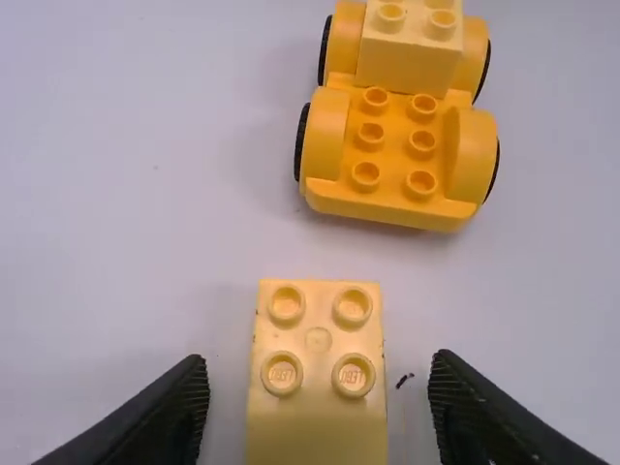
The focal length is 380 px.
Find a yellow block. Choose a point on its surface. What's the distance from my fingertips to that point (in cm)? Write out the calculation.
Where the fingertips would meet: at (320, 373), depth ≈ 9.5 cm
Yellow block: at (317, 378), depth ≈ 8.6 cm
Ahead = object depth - fingertip depth = 8.6 - 9.5 = -0.9 cm
Right of the fingertips ≈ -0.1 cm
Down from the fingertips ≈ -0.2 cm
Total distance = sqrt(ahead^2 + right^2 + down^2) = sqrt((-0.9)^2 + (-0.1)^2 + (-0.2)^2) = 0.9 cm
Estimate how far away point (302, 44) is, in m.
0.17
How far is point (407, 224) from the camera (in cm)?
11.6
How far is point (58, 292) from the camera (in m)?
0.11
